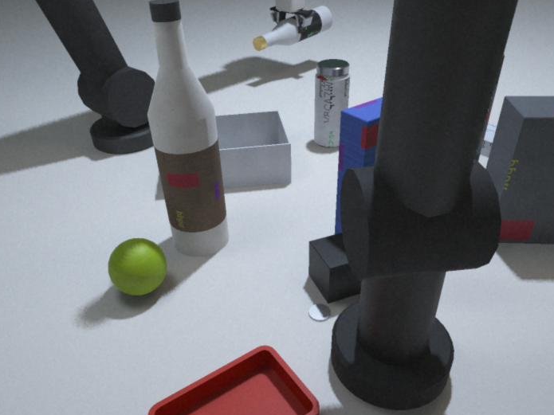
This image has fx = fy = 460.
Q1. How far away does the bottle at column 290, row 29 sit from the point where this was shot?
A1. About 109.6 centimeters.

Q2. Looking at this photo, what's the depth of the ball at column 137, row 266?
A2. About 50.2 centimeters.

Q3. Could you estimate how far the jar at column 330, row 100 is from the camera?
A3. About 79.1 centimeters.

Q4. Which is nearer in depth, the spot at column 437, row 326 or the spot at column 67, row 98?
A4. The spot at column 437, row 326.

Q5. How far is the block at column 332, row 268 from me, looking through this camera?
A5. About 49.1 centimeters.

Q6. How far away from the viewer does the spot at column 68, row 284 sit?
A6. About 56.0 centimeters.

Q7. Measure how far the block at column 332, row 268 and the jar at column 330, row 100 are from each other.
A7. About 39.1 centimeters.

